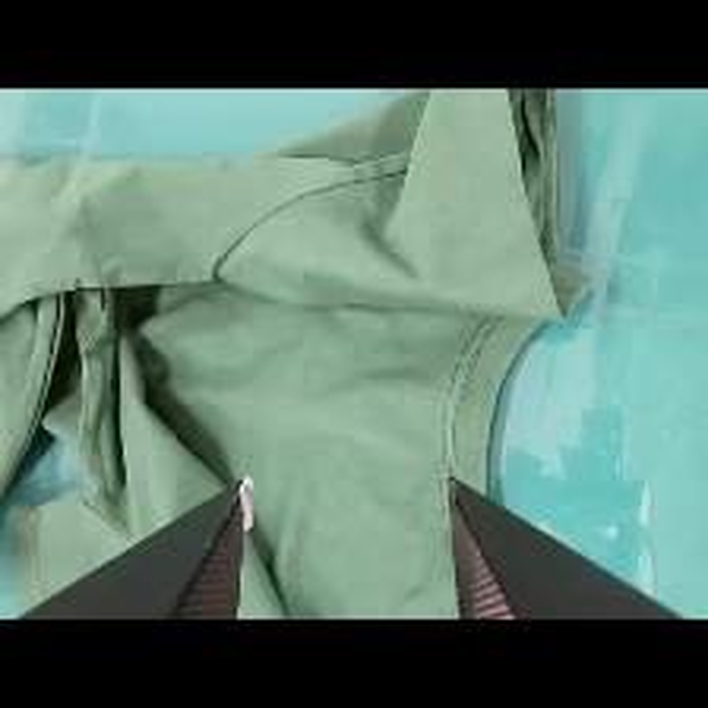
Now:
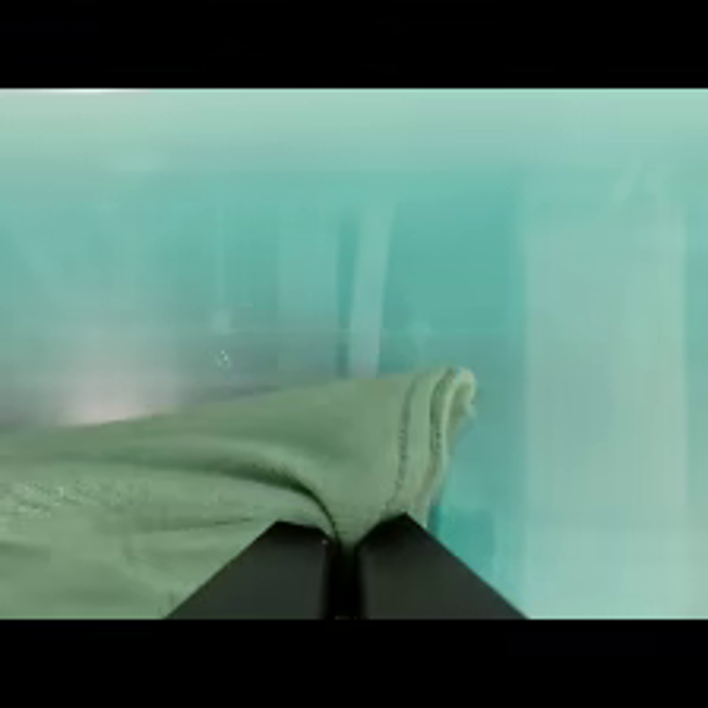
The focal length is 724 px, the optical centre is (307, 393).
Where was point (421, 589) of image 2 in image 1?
on the gripper
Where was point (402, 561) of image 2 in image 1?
on the gripper
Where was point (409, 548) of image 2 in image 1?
on the gripper
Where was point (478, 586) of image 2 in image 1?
on the gripper
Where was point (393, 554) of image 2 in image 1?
on the gripper
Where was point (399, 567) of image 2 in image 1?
on the gripper
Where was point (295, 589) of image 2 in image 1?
on the gripper
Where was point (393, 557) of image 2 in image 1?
on the gripper
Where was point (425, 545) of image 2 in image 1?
on the gripper
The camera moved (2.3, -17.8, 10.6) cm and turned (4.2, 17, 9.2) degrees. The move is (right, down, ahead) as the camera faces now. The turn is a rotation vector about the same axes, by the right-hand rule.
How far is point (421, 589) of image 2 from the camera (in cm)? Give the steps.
Match in image 1: it moves with the camera, so can't triangulate
Depth ≈ 11.5 cm
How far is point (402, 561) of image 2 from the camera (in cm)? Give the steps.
Match in image 1: it moves with the camera, so can't triangulate
Depth ≈ 12.6 cm
